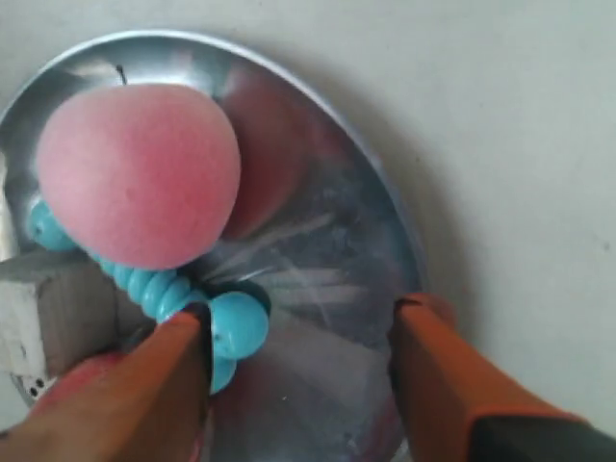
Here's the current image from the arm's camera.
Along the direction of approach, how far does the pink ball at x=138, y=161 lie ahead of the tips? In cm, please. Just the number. 6.0
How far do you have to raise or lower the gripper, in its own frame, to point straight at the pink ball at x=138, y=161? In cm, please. up by 3.1
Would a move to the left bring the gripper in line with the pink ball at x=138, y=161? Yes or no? Yes
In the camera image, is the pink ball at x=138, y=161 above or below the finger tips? Above
